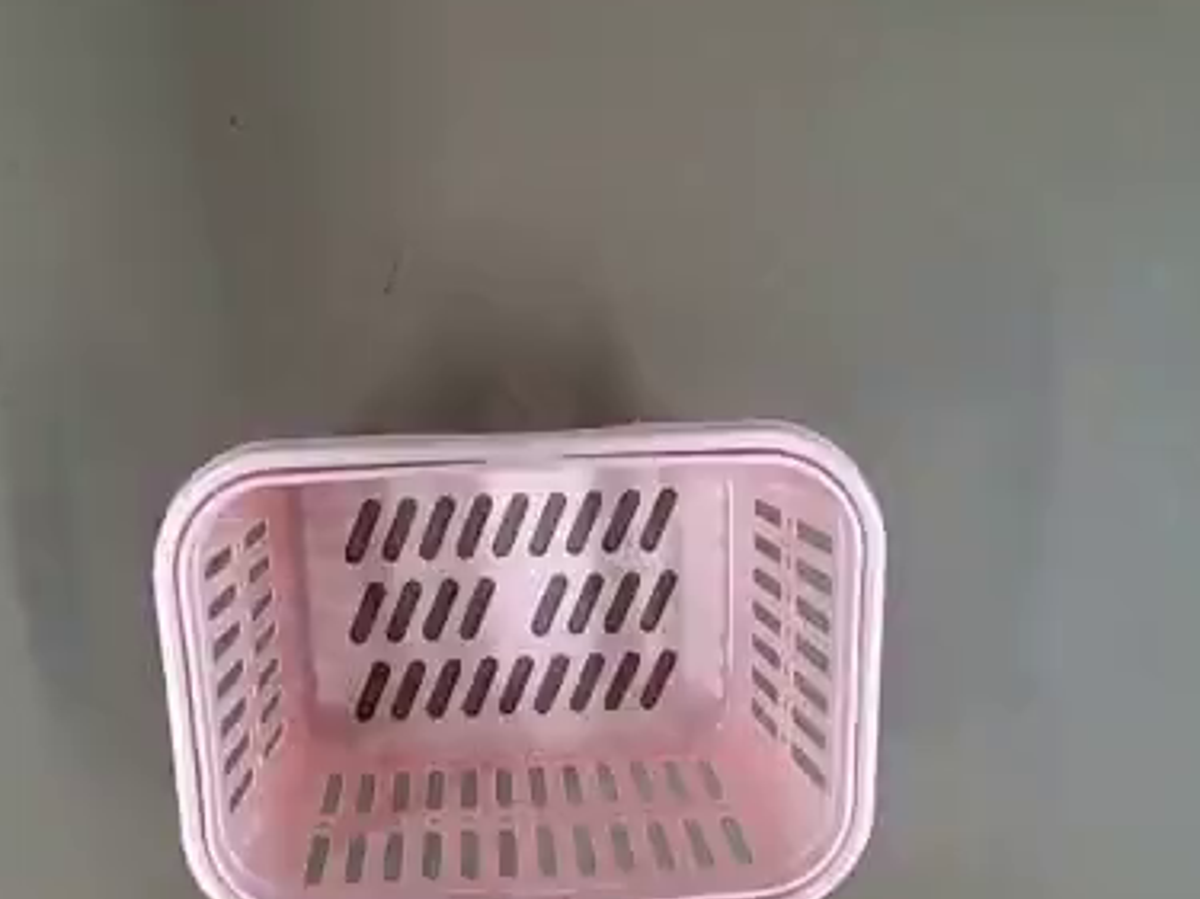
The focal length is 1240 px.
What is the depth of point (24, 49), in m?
0.551
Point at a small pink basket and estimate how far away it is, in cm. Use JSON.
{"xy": [539, 683], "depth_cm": 63.2}
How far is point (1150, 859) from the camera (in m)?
0.661
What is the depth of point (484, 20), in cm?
55.1
